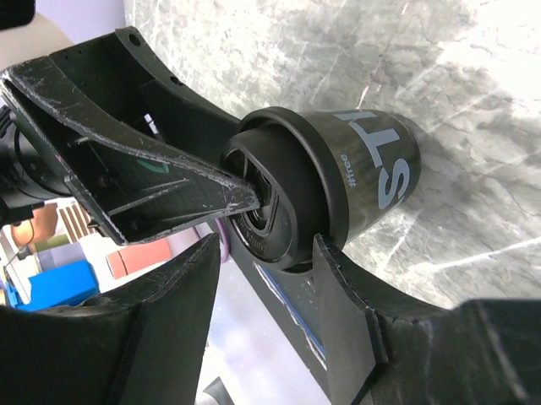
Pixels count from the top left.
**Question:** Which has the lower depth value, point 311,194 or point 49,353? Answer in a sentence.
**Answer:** Of point 311,194 and point 49,353, the shallower in depth is point 49,353.

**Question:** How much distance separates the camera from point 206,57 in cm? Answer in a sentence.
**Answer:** By my estimate, point 206,57 is 38.0 cm from the camera.

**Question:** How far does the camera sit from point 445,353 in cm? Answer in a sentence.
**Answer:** The distance from the camera to point 445,353 comes out to 3.8 cm.

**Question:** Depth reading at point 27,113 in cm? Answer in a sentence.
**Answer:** Measured from the camera, point 27,113 is 14.5 cm away.

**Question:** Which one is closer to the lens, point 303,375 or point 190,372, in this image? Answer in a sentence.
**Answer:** Looking at point 303,375 and point 190,372, what sits nearer the lens is point 190,372.

